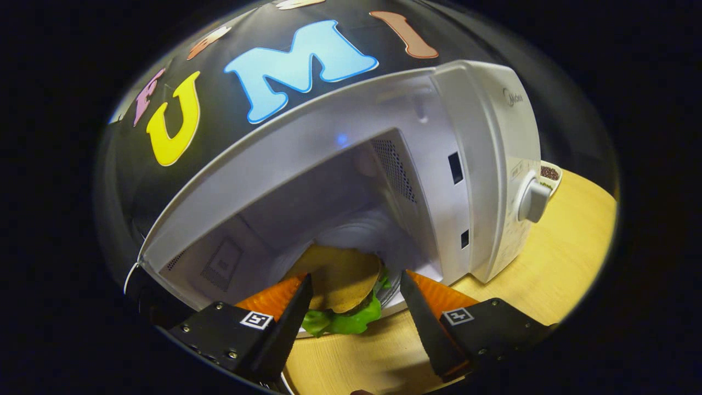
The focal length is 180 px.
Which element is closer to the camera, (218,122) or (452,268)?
(452,268)

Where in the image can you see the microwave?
[384,164]

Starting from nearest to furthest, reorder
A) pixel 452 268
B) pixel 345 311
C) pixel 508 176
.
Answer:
pixel 508 176 < pixel 345 311 < pixel 452 268

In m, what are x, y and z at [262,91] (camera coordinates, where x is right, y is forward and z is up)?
(-0.221, 0.299, 0.306)

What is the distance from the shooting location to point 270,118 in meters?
0.34

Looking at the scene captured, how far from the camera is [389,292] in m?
0.15

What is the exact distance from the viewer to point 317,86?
0.32 metres

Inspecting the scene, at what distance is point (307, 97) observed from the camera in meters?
0.33

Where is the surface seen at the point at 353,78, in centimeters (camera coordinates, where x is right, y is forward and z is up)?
(-0.6, 32.1, 33.8)

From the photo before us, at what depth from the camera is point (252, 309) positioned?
0.253ft

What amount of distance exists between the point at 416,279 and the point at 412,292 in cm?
1.2

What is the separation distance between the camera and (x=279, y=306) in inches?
3.43

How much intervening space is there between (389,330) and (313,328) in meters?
0.09

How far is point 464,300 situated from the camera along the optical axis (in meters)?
0.08

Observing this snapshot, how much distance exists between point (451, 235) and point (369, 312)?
9.9cm

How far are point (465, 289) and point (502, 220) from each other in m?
0.12

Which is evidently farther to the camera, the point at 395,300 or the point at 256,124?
the point at 256,124

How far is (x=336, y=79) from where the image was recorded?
12.46 inches
